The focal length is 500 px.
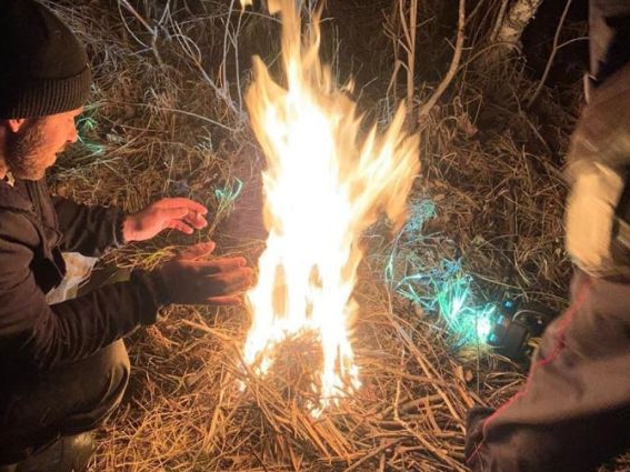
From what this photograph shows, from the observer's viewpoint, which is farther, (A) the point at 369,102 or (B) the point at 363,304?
(A) the point at 369,102

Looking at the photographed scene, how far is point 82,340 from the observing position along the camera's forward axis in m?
2.13

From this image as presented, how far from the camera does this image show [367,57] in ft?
17.1

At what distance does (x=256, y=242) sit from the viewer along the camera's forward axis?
377cm

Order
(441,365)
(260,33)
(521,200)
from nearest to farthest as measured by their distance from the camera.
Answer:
1. (441,365)
2. (521,200)
3. (260,33)

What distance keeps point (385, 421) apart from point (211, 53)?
12.6ft

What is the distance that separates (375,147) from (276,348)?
199 cm

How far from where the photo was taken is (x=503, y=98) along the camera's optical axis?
4.80 meters

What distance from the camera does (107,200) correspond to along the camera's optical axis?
3906mm

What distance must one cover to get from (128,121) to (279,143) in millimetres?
1897

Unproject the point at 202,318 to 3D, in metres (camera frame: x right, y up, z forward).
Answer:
(-0.74, -0.54, 3.30)

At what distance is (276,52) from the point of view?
198 inches

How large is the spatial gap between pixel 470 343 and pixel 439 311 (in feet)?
0.98

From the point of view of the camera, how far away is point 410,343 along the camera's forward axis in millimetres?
3254

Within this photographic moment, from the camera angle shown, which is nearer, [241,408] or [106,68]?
[241,408]

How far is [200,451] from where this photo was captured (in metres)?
2.69

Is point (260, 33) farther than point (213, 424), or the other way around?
point (260, 33)

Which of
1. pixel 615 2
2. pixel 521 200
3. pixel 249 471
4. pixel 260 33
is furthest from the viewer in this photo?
pixel 260 33

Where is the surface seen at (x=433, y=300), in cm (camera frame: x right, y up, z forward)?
(84, -45, 358)

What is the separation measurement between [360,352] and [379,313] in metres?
0.34

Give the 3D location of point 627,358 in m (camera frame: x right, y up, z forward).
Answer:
(1.14, -0.45, 1.87)

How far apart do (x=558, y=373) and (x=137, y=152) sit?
3507 mm

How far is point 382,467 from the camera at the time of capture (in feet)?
8.67
